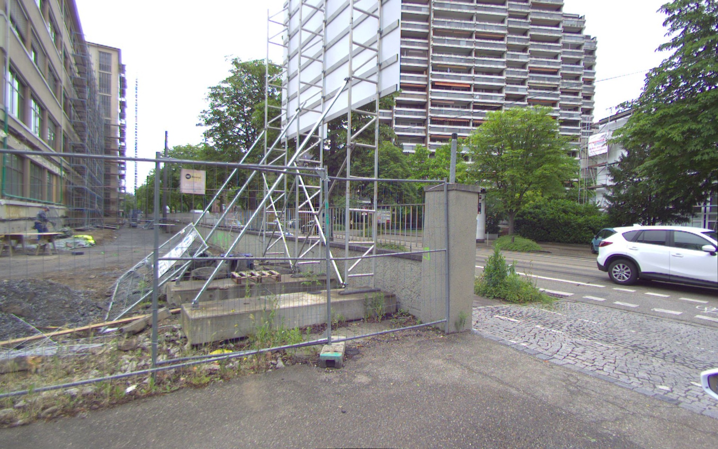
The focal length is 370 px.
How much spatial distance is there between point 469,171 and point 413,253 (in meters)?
25.6

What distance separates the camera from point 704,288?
9.06 meters

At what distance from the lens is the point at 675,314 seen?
7184mm

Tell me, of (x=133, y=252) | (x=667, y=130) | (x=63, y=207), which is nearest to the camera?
(x=133, y=252)

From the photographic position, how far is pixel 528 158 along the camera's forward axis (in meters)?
26.4

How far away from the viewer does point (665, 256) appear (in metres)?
9.70

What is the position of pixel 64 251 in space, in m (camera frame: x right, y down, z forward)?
(-11.44, 0.90, 14.20)

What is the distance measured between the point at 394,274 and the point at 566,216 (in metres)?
27.4

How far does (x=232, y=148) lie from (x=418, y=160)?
110 ft

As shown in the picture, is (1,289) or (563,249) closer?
(1,289)

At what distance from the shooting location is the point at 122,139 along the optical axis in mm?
68083

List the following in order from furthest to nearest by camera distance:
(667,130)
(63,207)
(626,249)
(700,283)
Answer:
(63,207), (667,130), (626,249), (700,283)

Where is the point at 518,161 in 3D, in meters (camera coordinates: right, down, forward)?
(11.23, -4.52, 26.33)

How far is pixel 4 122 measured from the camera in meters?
17.8

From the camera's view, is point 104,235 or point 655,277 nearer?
point 655,277

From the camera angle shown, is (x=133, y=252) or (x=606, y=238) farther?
(x=133, y=252)

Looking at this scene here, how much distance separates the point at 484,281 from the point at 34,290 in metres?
8.47

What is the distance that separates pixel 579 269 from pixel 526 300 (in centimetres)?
636

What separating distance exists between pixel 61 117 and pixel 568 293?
43045mm

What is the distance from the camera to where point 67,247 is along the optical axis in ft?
51.6

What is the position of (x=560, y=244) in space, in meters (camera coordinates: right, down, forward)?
(14.30, 1.18, 26.55)

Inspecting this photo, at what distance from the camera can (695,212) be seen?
2907cm

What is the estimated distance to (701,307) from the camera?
7.66 m
